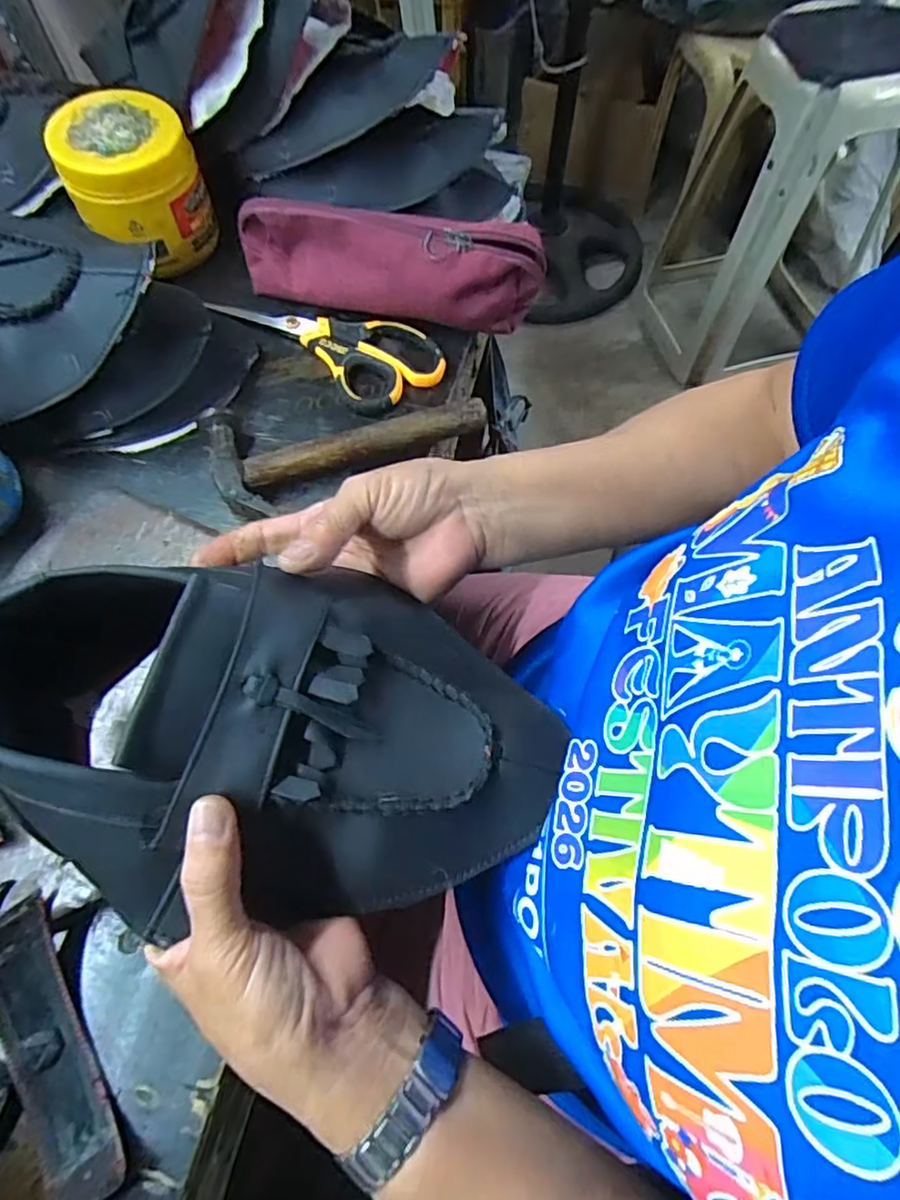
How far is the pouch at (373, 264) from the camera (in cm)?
47.1
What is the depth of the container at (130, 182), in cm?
48.1
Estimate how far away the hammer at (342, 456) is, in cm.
43.4
